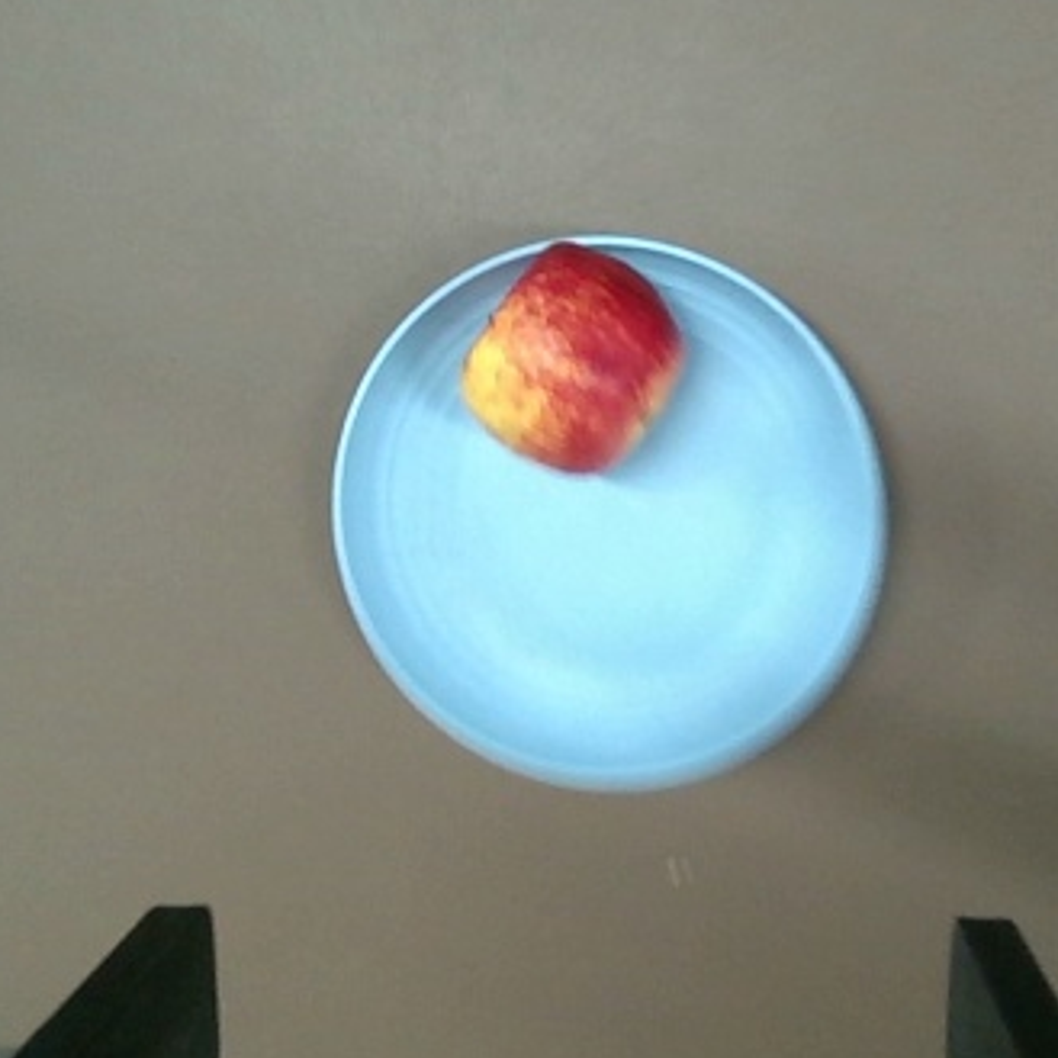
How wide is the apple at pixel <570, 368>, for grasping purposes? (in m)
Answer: 0.062 m.
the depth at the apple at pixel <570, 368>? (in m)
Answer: 0.393 m.
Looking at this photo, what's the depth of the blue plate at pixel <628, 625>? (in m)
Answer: 0.474 m.
